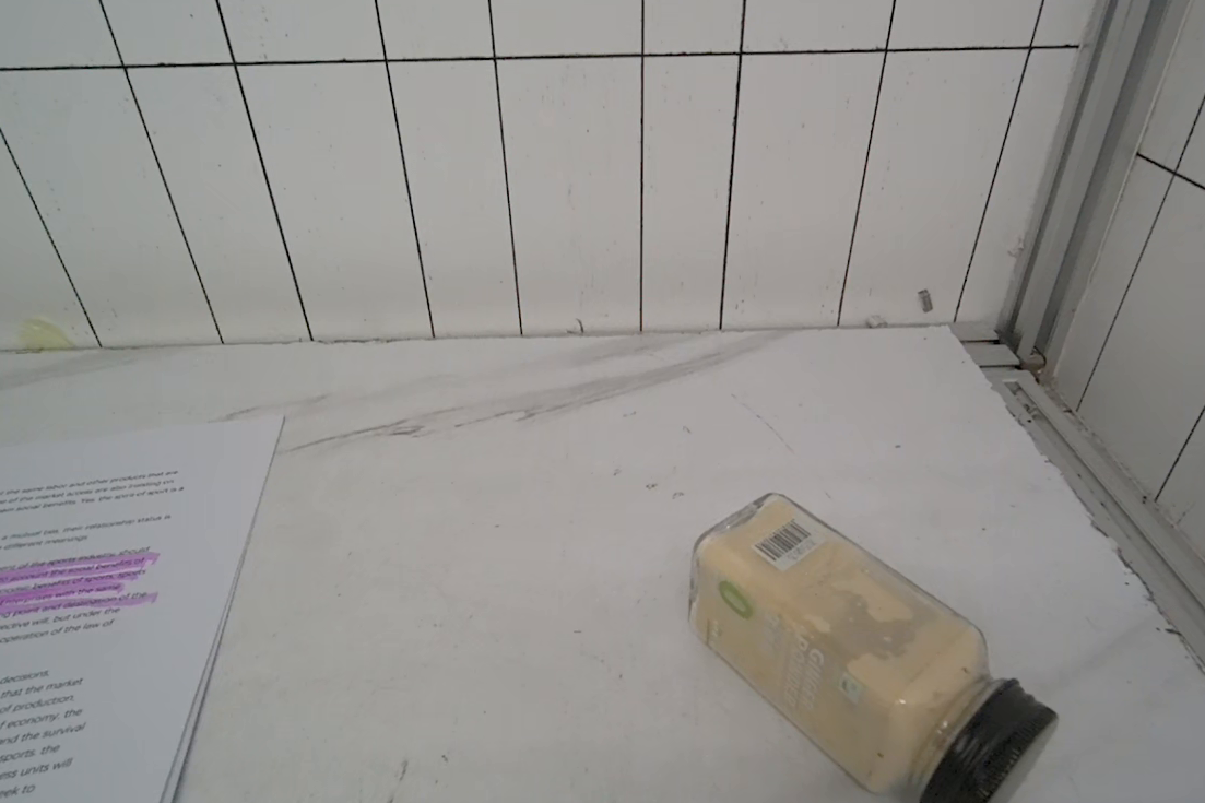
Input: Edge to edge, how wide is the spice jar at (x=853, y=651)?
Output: 5.3 cm
